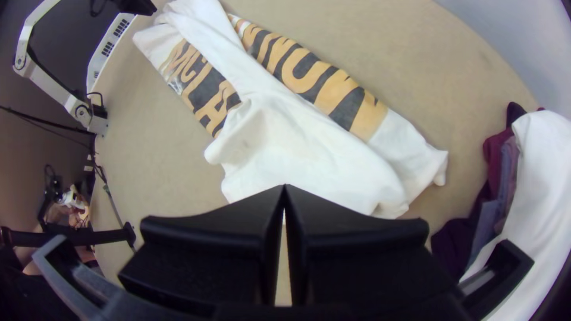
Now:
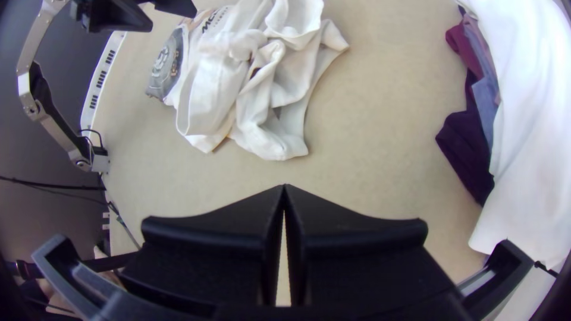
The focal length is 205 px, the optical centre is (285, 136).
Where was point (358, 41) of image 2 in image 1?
[403, 116]
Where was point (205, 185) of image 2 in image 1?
[203, 201]
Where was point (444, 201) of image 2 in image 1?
hidden
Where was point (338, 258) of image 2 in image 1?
on the gripper
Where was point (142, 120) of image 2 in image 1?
[150, 101]
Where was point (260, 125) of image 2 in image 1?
hidden
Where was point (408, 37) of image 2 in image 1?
[450, 129]
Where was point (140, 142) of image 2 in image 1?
[143, 124]
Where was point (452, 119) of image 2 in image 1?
[452, 225]
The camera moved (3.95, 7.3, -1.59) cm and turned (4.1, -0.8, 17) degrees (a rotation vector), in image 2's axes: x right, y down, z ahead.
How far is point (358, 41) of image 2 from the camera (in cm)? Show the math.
Match in image 1: (403, 116)
Lens distortion: too large to triangulate
Estimated depth ≈ 23.2 cm
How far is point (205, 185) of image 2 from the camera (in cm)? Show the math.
Match in image 1: (203, 201)
Lens distortion: too large to triangulate
Estimated depth ≈ 28.4 cm
